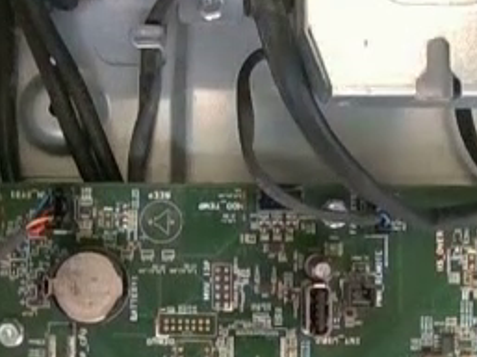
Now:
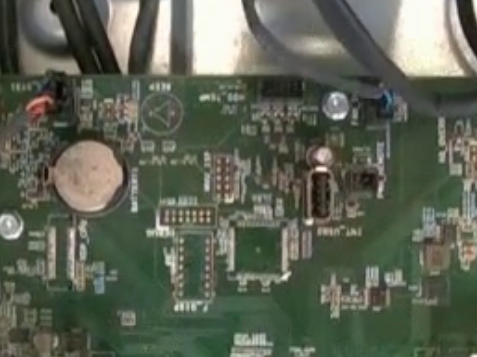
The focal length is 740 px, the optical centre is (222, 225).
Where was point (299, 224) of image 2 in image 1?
[298, 333]
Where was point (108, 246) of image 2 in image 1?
[108, 354]
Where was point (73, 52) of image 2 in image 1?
[72, 153]
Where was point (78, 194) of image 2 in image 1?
[78, 305]
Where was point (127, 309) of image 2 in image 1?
out of view
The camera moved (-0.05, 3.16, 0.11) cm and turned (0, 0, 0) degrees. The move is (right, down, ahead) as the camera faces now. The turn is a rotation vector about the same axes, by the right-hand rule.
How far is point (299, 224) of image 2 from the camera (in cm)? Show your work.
Same point in image 1: (298, 333)
Lens distortion: small
With the camera's turn undone = (298, 333) rotated by (0, 0, 0) degrees = (298, 333)
Parallax in y = 333 − 224 = 109 px
Pixels from centre = 333 − 225 = 108 px
Depth = (focal length × move down − pixels from centre × move ahead) / parallax = (740 × 3.16 − 108 × 0.11) / 109 = (2338.4 − 11.88) / 109 = 2326.52 / 109 = 21.3 cm
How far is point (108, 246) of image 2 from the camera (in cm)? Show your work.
Same point in image 1: (108, 354)
Lens distortion: small
With the camera's turn undone = (108, 354) rotated by (0, 0, 0) degrees = (108, 354)
Parallax in y = 354 − 246 = 108 px
Pixels from centre = 354 − 225 = 129 px
Depth = (focal length × move down − pixels from centre × move ahead) / parallax = (740 × 3.16 − 129 × 0.11) / 108 = (2338.4 − 14.19) / 108 = 2324.21 / 108 = 21.5 cm
